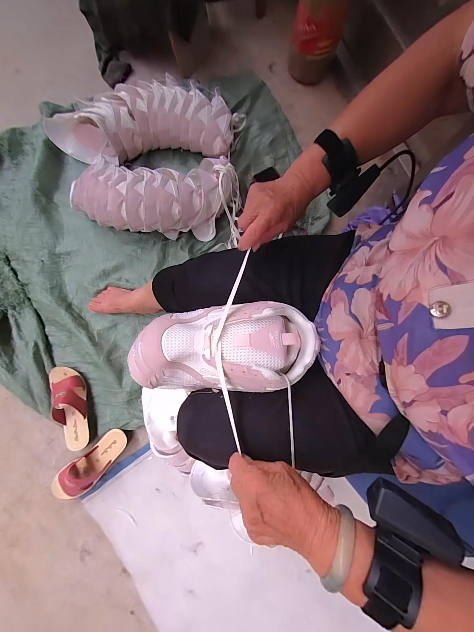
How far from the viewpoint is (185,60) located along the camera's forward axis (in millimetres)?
857

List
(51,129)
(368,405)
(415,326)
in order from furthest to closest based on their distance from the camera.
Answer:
1. (51,129)
2. (368,405)
3. (415,326)

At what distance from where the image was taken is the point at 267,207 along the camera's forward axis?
0.319m

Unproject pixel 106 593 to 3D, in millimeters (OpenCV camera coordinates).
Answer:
(-329, 702, 627)

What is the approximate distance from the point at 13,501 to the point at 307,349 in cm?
87.9

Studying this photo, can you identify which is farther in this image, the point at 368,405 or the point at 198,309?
the point at 198,309

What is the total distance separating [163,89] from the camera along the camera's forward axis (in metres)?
0.739

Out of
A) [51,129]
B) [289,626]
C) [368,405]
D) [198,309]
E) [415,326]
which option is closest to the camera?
[415,326]

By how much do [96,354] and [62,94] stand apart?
37.36 inches

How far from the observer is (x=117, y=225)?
0.714m

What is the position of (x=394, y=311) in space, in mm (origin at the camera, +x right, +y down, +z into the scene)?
(147, -4, 232)

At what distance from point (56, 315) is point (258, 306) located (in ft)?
2.172

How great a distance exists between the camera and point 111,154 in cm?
79.7

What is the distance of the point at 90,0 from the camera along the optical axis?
76.1 centimetres

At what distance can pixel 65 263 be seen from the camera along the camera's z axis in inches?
29.85

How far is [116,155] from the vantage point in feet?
2.558

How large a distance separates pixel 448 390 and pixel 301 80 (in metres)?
1.204

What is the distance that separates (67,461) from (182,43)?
4.246 feet

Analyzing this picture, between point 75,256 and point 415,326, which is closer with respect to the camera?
point 415,326

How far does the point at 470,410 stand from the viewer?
6.60 inches

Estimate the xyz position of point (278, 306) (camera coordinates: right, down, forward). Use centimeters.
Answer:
(5.7, -1.3, 34.6)

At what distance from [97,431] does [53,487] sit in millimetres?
166

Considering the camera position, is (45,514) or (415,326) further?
(45,514)
